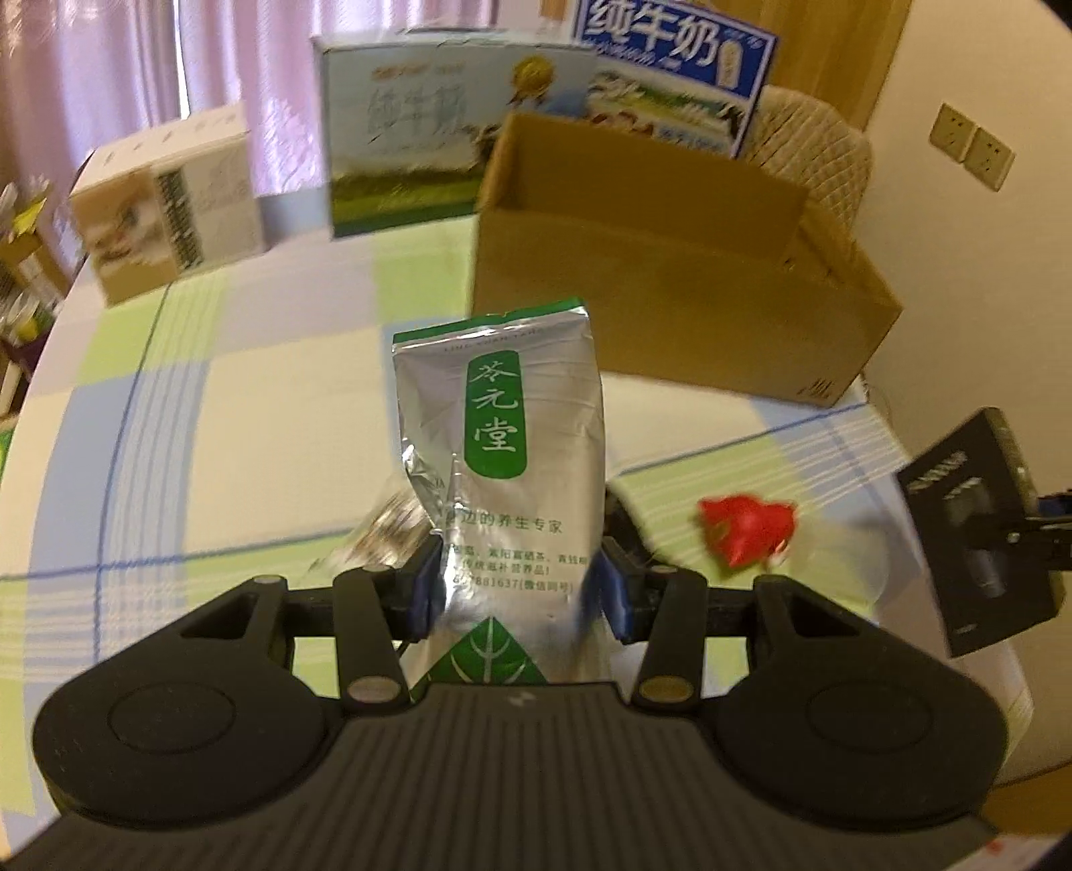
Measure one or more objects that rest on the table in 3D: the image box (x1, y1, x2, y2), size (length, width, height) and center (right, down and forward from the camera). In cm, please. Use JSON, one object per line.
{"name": "red plastic object", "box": [699, 494, 796, 570], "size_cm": [6.8, 4.2, 4.0], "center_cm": [13.2, 6.7, 29.1]}

